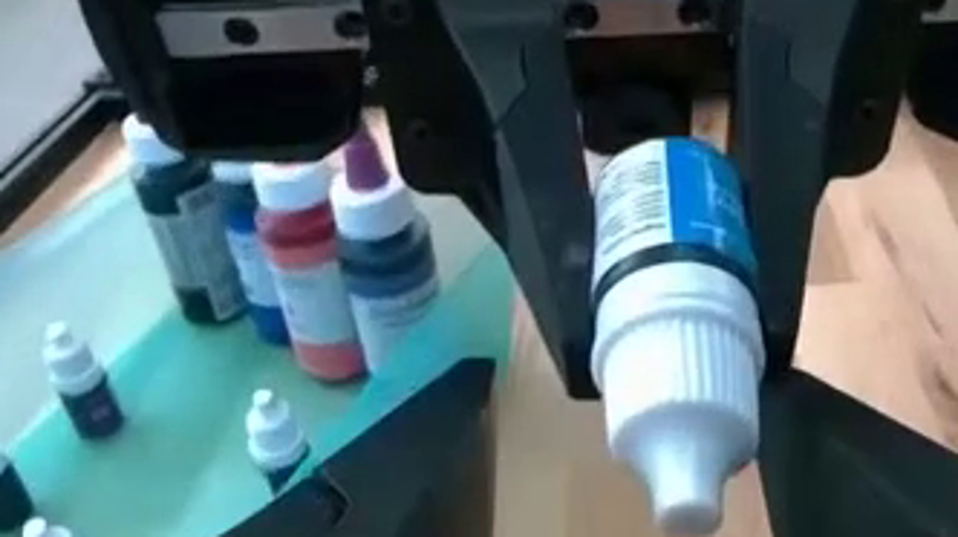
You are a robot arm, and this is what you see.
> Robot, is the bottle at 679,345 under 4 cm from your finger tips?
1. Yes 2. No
1
